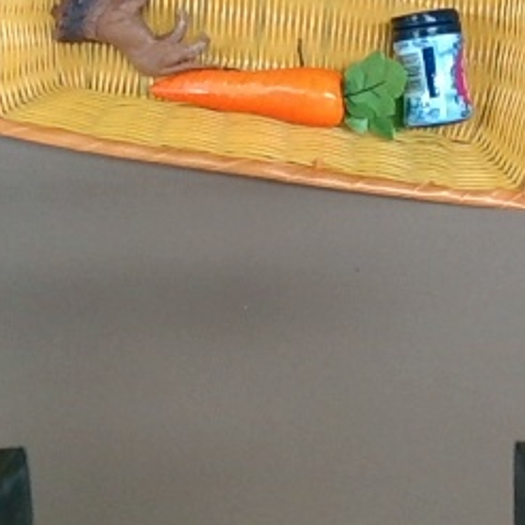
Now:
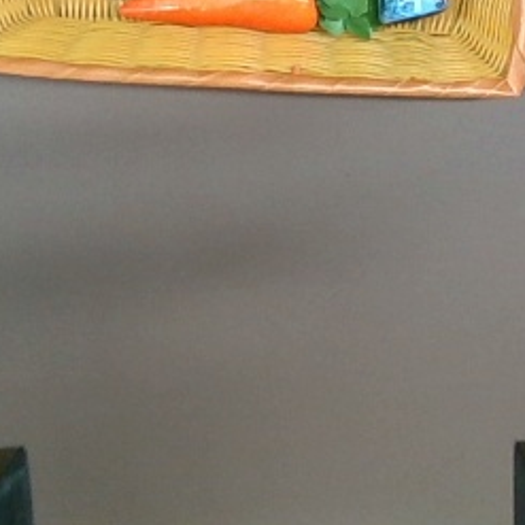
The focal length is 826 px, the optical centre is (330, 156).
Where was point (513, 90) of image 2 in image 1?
out of view
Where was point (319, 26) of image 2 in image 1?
[344, 123]
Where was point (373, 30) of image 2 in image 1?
[396, 132]
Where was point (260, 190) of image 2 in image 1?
[269, 278]
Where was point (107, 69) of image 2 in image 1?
[132, 146]
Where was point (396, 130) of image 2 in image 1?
[410, 231]
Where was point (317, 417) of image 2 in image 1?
[304, 517]
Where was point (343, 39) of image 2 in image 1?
[366, 137]
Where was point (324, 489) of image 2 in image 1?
out of view
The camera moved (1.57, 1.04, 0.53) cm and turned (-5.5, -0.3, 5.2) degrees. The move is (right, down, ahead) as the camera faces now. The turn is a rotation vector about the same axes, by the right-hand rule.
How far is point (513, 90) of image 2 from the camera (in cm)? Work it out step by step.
Match in image 1: out of view, so can't triangulate
Estimated depth ≈ 55.8 cm
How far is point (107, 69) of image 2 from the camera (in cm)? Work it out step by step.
Match in image 1: (132, 146)
Lens distortion: small
Without the rotation = (132, 146) rotated by (5.5, 0.3, -5.2) degrees = (132, 84)
Shift in x = 132 − 107 = 25 px
Pixels from centre = 132 − 330 = -198 px
Depth = (focal length × move right − pixels from centre × move ahead) / shift = (826 × 1.57 − (-198) × 0.53) / 25 = (1296.82 − (-104.94)) / 25 = 1401.76 / 25 = 56.1 cm
